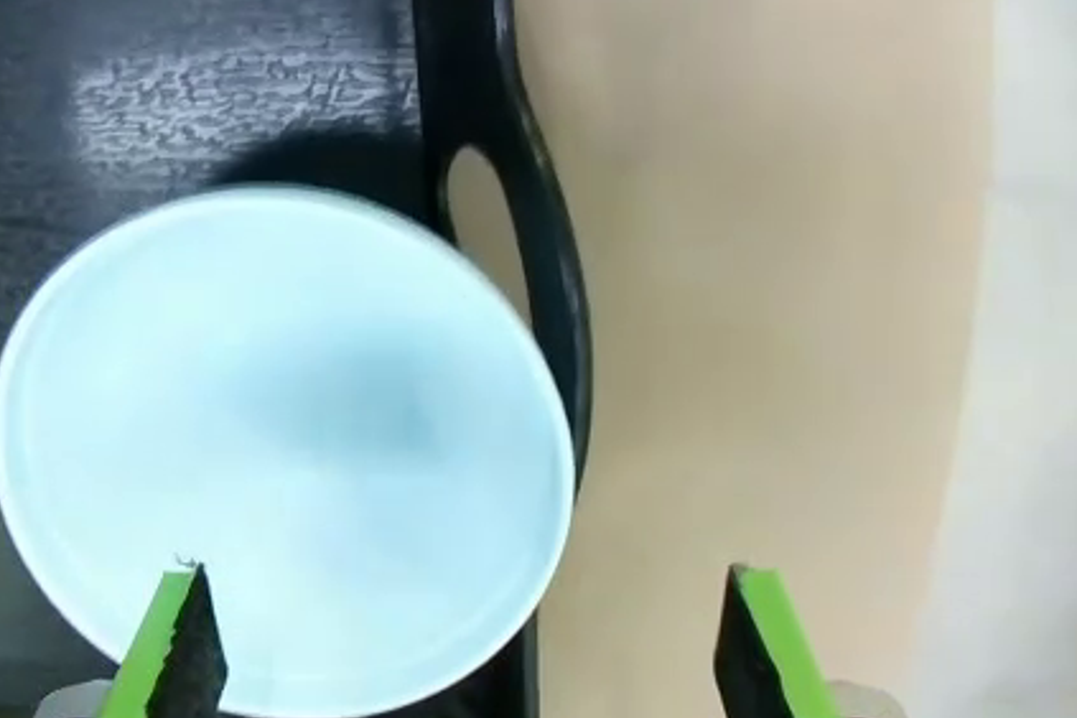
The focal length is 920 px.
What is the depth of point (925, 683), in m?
1.381
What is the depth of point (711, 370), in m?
0.217
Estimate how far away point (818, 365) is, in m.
0.215
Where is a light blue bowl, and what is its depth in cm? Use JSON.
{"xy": [283, 451], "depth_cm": 17.0}
